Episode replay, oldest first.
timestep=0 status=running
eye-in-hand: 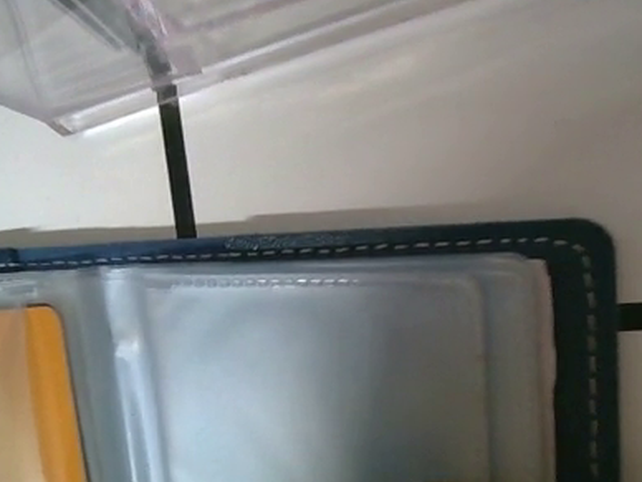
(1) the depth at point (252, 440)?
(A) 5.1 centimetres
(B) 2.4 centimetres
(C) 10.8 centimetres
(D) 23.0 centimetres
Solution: (C) 10.8 centimetres
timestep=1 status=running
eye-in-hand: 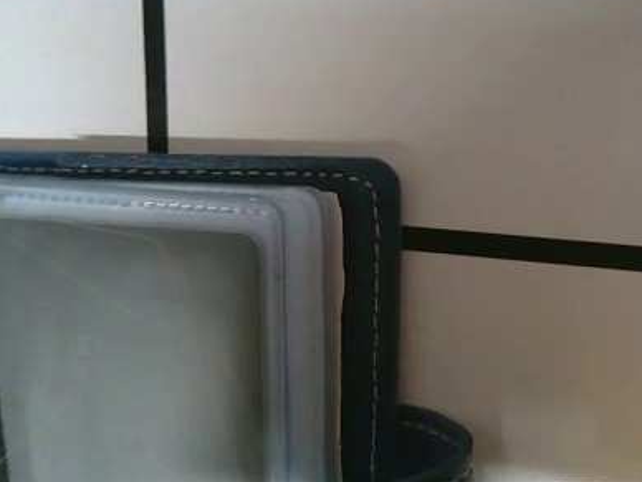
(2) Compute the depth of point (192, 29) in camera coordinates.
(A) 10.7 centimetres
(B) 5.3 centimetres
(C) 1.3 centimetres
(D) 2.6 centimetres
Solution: (A) 10.7 centimetres
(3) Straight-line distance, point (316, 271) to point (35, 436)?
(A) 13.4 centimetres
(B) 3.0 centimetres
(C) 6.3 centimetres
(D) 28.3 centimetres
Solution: (C) 6.3 centimetres
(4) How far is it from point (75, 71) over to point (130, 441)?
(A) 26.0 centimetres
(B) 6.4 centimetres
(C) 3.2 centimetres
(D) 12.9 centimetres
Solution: (B) 6.4 centimetres
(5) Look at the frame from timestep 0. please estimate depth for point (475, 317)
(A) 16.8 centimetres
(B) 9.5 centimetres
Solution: (B) 9.5 centimetres
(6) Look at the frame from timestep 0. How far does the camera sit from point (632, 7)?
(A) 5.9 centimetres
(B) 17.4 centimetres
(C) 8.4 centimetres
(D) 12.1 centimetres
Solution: (C) 8.4 centimetres
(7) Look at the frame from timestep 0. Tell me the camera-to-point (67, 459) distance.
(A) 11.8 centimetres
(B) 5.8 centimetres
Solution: (A) 11.8 centimetres
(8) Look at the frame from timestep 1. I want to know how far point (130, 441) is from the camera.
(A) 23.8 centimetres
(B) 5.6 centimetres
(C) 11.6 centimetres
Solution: (C) 11.6 centimetres
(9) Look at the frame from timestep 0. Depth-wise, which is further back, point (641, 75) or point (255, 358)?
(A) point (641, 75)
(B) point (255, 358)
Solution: (B) point (255, 358)
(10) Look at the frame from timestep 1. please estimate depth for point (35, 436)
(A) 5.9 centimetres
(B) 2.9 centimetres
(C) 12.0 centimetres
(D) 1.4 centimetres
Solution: (C) 12.0 centimetres
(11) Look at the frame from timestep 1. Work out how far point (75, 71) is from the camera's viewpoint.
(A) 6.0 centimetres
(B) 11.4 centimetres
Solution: (B) 11.4 centimetres
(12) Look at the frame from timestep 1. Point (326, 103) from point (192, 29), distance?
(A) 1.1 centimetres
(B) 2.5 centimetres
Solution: (B) 2.5 centimetres
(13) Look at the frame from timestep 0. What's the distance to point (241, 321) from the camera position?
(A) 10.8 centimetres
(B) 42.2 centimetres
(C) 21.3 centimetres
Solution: (A) 10.8 centimetres
